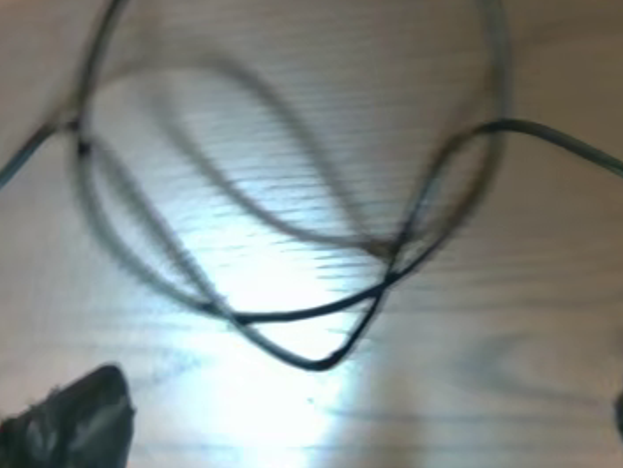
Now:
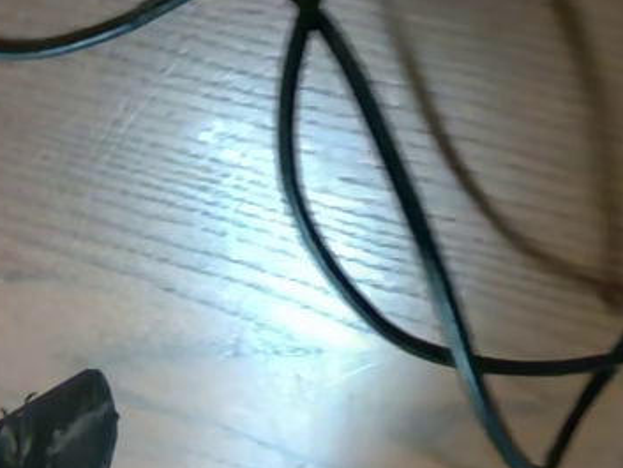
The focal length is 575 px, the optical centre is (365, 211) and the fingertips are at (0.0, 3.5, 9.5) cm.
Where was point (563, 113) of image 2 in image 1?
[285, 145]
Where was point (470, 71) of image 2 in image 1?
[224, 139]
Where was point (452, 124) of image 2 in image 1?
[227, 174]
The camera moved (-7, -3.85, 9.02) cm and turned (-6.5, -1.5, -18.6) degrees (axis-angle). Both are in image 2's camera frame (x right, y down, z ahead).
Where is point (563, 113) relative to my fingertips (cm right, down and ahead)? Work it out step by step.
Same point in image 1: (285, 145)
Lens distortion: small
Without the rotation = (285, 145) rotated by (6.5, 1.5, 18.6) degrees = (335, 59)
Shift in x = 335 − 563 = -228 px
Pixels from centre = 335 − 365 = -30 px
Depth = (focal length × move right − pixels from centre × move ahead) / shift = (575 × (-7) − (-30) × 9.02) / (-228) = (-4025 − (-270.6)) / (-228) = -3754.4 / (-228) = 16.5 cm
Right of the camera = (x − centre x) × depth / focal length = (563 − 365) × 16.5 / 575 = 5.7 cm
Down from the camera = (y − centre y) × depth / focal length = (113 − 211) × 16.5 / 575 = -2.8 cm
From the fingertips = (right, down, depth) − fingertips = (5.7, -2.8, 16.5) − (0.0, 3.5, 9.5) = (5.7, -6.3, 7.0) cm
Between the fingers? no
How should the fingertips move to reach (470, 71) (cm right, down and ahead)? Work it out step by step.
Same point in image 1: (224, 139)
Lens distortion: small
Without the rotation = (224, 139) rotated by (6.5, 1.5, 18.6) degrees = (278, 33)
Shift in x = 278 − 470 = -192 px
Pixels from centre = 278 − 365 = -87 px
Depth = (focal length × move right − pixels from centre × move ahead) / shift = (575 × (-7) − (-87) × 9.02) / (-192) = (-4025 − (-784.74)) / (-192) = -3240.26 / (-192) = 16.9 cm
Right of the camera = (x − centre x) × depth / focal length = (470 − 365) × 16.9 / 575 = 3.1 cm
Down from the camera = (y − centre y) × depth / focal length = (71 − 211) × 16.9 / 575 = -4.1 cm
From the fingertips = (right, down, depth) − fingertips = (3.1, -4.1, 16.9) − (0.0, 3.5, 9.5) = (3.1, -7.6, 7.4) cm
Between the fingers? no
